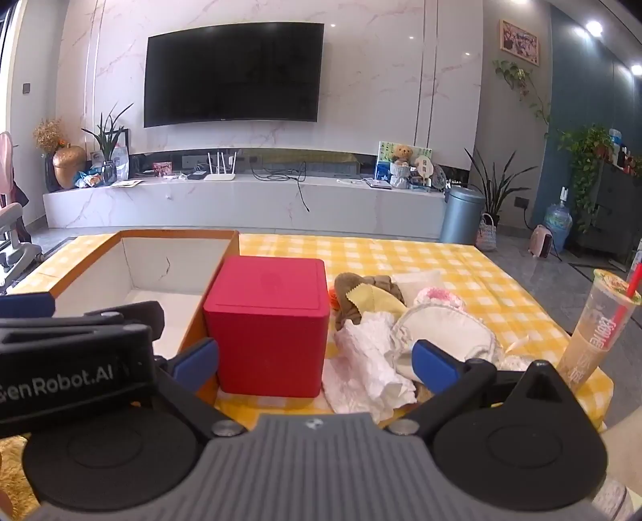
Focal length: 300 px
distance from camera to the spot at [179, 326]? The spot at [179, 326] sits about 14.8 inches away.
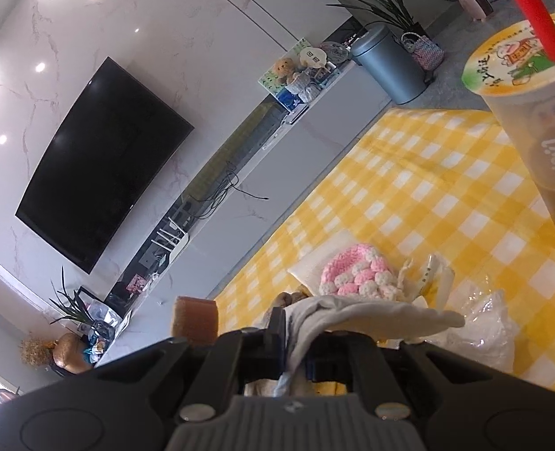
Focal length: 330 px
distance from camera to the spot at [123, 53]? The spot at [123, 53] sits about 60.2 inches away.
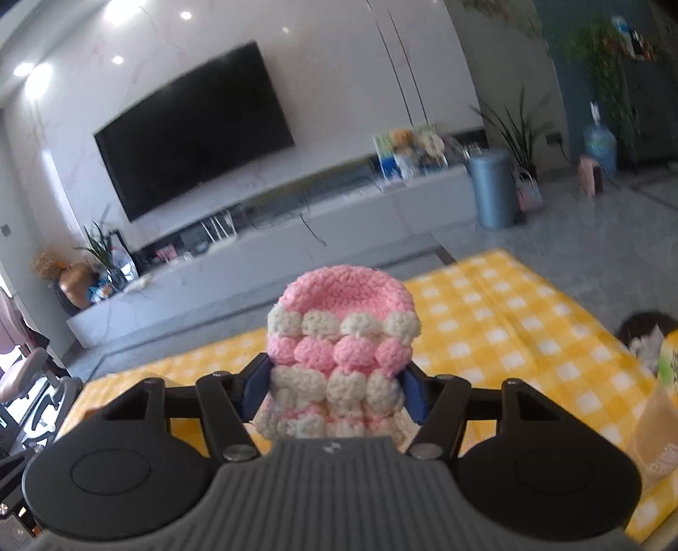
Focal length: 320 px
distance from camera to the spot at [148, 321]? The spot at [148, 321] sits about 70.9 inches away.
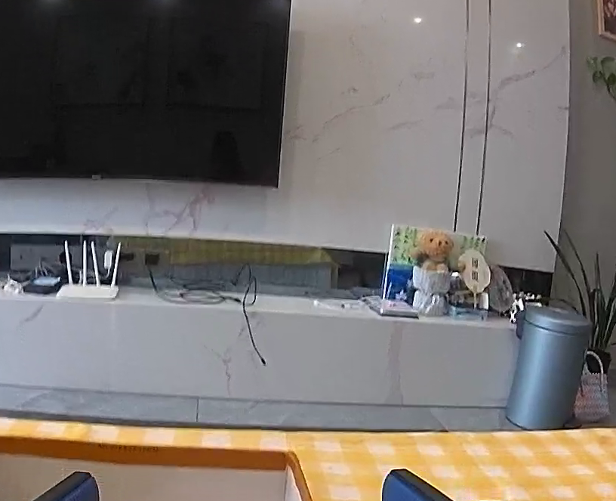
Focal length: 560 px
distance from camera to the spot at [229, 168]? The spot at [229, 168] sits about 68.6 inches away.
